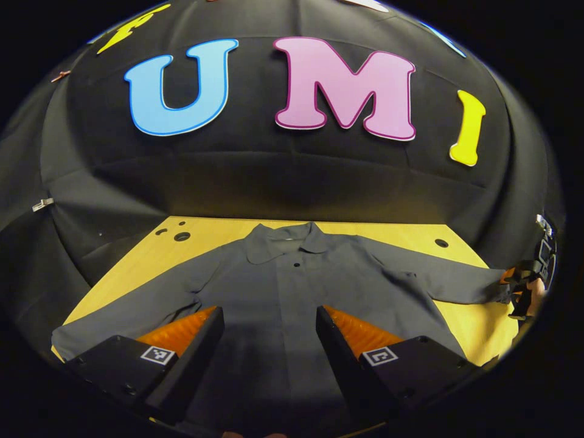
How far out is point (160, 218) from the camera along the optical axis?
2.030ft

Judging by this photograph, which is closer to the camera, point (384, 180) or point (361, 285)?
point (361, 285)

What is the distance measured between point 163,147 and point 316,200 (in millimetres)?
469

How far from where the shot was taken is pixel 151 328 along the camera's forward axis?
217 millimetres

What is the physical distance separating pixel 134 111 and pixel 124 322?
583 millimetres

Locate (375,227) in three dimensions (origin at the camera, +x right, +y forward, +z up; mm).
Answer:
(265, 574, -30)

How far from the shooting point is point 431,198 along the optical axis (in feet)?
1.579

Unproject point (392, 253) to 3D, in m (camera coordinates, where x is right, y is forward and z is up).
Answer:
(0.244, 0.417, -0.091)

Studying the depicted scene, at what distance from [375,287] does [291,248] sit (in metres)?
0.237

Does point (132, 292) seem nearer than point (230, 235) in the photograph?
Yes

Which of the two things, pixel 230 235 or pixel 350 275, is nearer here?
pixel 350 275

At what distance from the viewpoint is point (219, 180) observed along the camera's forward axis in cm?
50.5

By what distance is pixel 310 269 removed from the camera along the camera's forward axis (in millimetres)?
416

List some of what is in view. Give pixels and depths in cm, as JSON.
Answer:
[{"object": "garment", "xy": [272, 286], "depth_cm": 36.5}]

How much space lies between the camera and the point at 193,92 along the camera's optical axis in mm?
323

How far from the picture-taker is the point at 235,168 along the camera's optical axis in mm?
480

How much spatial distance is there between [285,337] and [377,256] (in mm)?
284

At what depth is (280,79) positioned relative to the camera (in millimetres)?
327
